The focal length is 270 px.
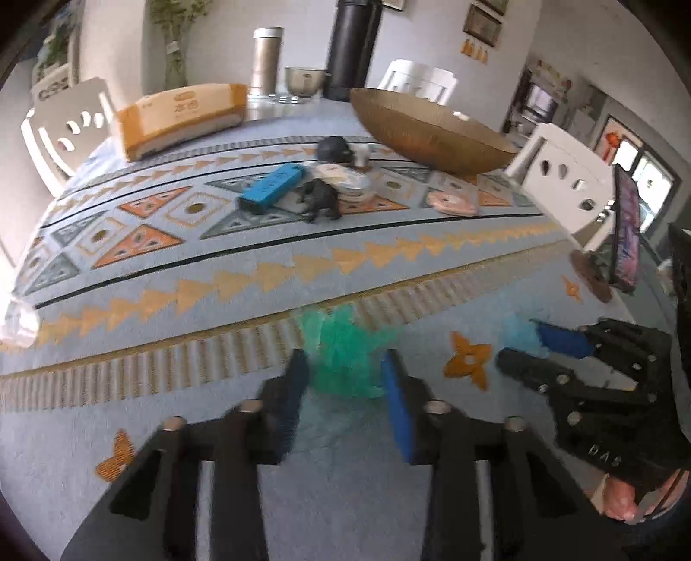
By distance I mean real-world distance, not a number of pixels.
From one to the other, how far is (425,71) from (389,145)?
0.691m

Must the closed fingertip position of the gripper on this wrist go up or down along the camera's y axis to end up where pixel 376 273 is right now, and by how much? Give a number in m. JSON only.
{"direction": "up", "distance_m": 0.044}

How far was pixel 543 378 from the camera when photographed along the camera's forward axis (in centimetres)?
10.8

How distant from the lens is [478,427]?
0.069 metres

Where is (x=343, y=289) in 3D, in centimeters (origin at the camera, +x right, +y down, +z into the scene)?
(0.1, 0.1, 16.4)

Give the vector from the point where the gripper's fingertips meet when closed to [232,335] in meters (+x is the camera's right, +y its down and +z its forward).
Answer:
(-0.058, -0.009, 0.001)

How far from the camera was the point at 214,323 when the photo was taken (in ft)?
0.440

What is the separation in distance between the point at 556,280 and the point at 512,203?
0.515 ft

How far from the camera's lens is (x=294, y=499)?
0.086m

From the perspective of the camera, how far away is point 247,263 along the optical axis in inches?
6.49

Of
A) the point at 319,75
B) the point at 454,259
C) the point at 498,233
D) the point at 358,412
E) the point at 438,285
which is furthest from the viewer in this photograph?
the point at 319,75

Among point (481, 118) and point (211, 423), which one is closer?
point (211, 423)

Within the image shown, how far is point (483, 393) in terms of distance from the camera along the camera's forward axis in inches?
5.16

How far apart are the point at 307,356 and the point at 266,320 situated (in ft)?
0.121

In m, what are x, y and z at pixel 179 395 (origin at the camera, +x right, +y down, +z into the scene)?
(-0.080, 0.053, 0.104)

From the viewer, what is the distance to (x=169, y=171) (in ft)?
0.752

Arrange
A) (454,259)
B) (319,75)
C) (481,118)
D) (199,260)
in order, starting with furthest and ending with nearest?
1. (481,118)
2. (319,75)
3. (454,259)
4. (199,260)

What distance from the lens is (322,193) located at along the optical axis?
0.193m

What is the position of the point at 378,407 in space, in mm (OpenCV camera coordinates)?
(17, 58, 120)

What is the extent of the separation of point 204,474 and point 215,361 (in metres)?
0.058

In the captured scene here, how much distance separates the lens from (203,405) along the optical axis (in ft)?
0.343

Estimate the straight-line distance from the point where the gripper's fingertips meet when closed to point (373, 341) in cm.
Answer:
2.0

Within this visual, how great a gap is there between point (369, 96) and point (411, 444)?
47.1 centimetres

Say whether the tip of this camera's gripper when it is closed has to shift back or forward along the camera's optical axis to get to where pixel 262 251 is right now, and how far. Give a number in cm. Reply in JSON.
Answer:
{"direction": "forward", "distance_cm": 4.3}

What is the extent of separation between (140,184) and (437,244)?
309mm

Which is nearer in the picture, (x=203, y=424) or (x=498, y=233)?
(x=203, y=424)

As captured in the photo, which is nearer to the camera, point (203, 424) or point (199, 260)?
point (203, 424)
